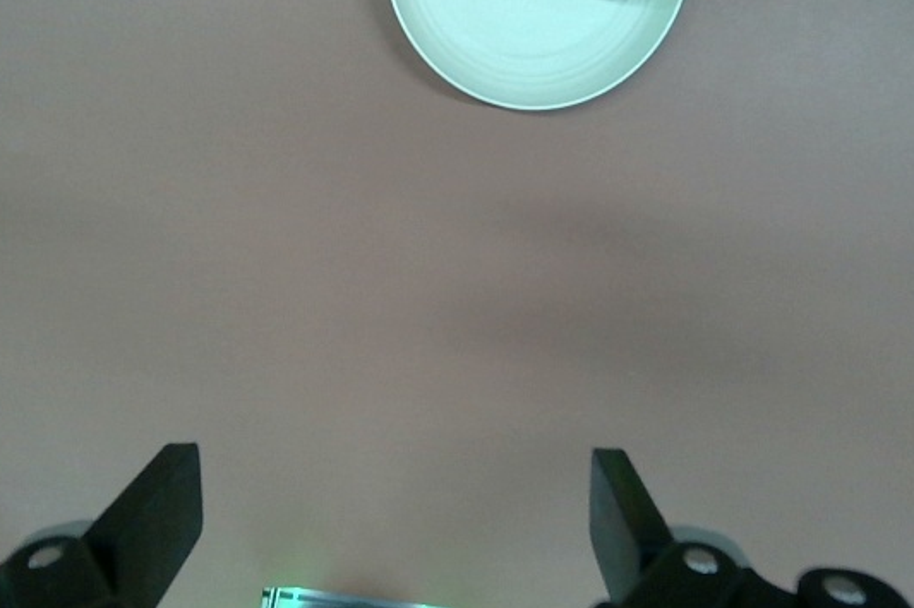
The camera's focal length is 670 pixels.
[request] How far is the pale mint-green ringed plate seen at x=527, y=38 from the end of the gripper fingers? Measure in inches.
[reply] 16 inches
